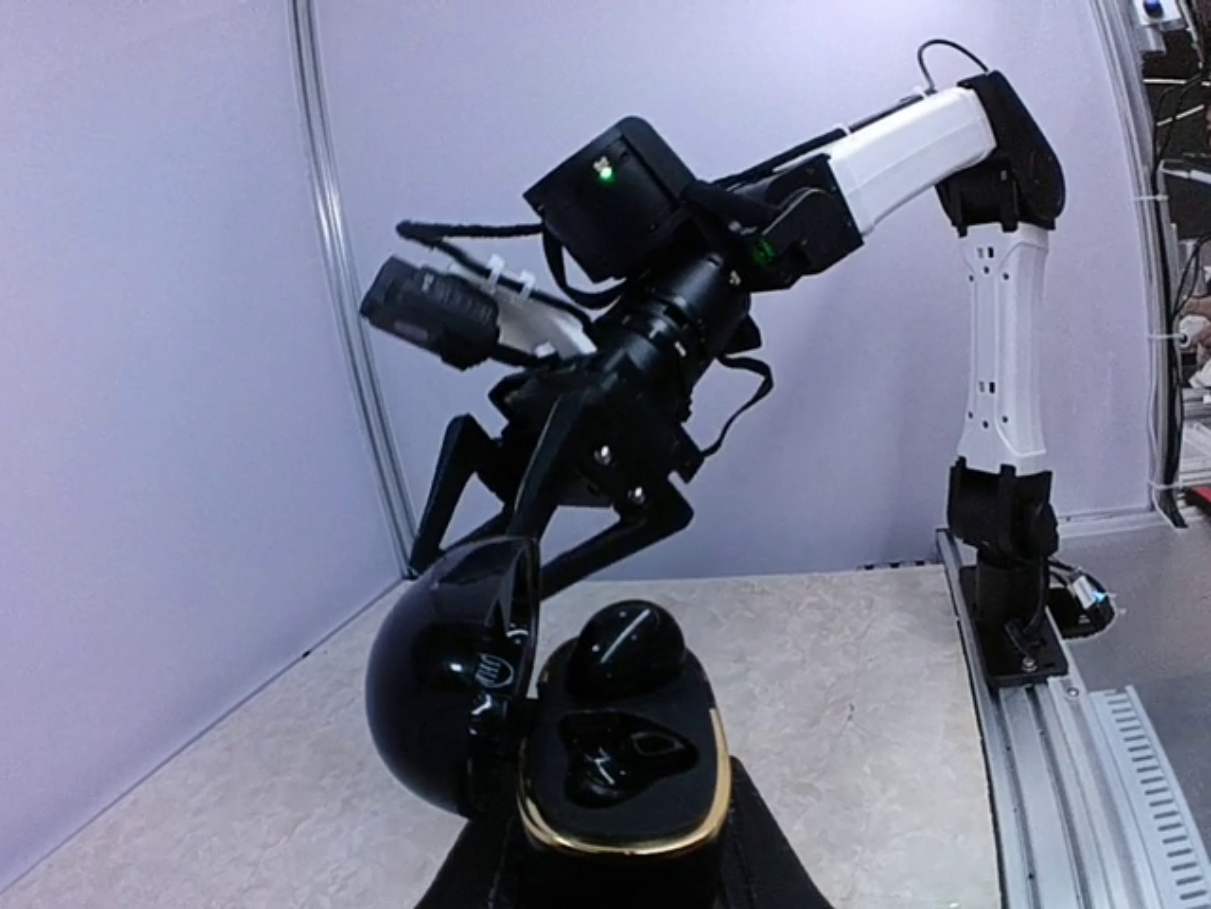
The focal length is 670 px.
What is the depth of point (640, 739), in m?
0.07
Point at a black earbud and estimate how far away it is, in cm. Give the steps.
Pixel: (629, 654)
Edge pixels: (571, 658), (681, 640)
Span in pixels = √((681 - 571)² + (658 - 640)²) = 111 px
True span ≈ 1.5 cm
Depth = focal length × true span / span in pixels = 670 × 1.5 / 111 = 9.1 cm
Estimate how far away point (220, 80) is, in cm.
66.2
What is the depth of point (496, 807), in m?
0.07
